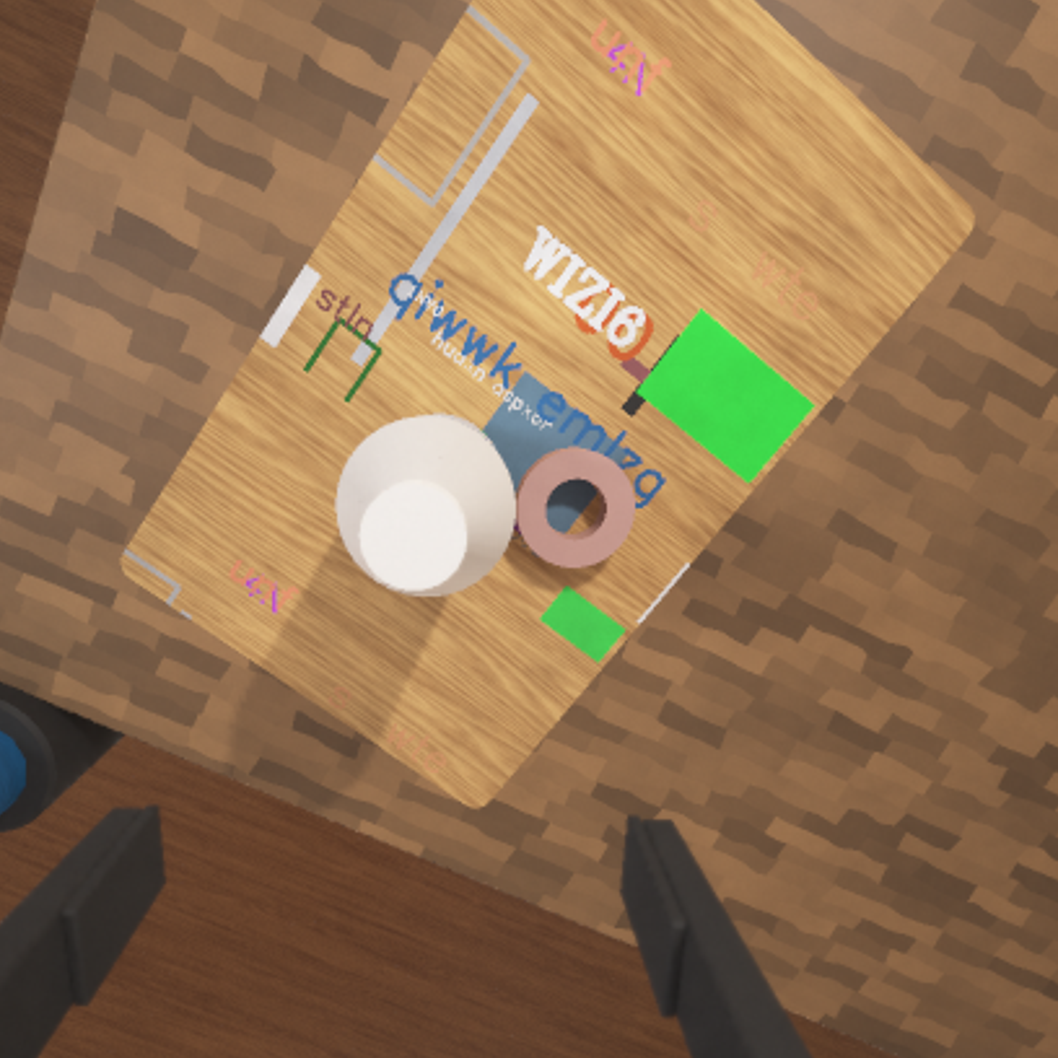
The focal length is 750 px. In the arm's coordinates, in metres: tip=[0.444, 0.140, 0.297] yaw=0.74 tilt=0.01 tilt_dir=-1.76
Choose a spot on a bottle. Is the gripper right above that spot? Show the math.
Bottle: at (421, 514)
Spot straight below the gripper: (447, 544)
Offset right in the picture: about -0.002 m
Offset up in the picture: about 0.044 m
Picture right, in the arm's axes = (cos(yaw), sin(yaw)) = (cos(0.74), sin(0.74)) = (0.738, 0.674)
Picture up, in the arm's axes = (-sin(yaw), cos(yaw)) = (-0.674, 0.738)
Move = offset right * picture right + offset up * picture up = -0.002 * (0.738, 0.674) + 0.044 * (-0.674, 0.738) = (-0.031, 0.031) m
Goal = tip + move = (0.444, 0.140) + (-0.031, 0.031) = (0.413, 0.171) m
Distance to move = sqrt((-0.031)^2 + 0.031^2) = 0.044 m
Lined up (within 0.02 m)? 0.044 >= 0.02, so no
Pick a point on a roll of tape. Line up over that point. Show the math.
Roll of tape: at (605, 522)
Spot straight below the gripper: (447, 544)
Offset right in the picture: about 0.083 m
Offset up in the picture: about 0.017 m
Picture right, in the arm's axes = (cos(yaw), sin(yaw)) = (cos(0.74), sin(0.74)) = (0.738, 0.674)
Picture up, in the arm's axes = (-sin(yaw), cos(yaw)) = (-0.674, 0.738)
Move = offset right * picture right + offset up * picture up = 0.083 * (0.738, 0.674) + 0.017 * (-0.674, 0.738) = (0.050, 0.068) m
Goal = tip + move = (0.444, 0.140) + (0.050, 0.068) = (0.494, 0.208) m
Distance to move = sqrt(0.050^2 + 0.068^2) = 0.084 m
Lined up to begin with (within 0.02 m)? 0.084 >= 0.02, so no
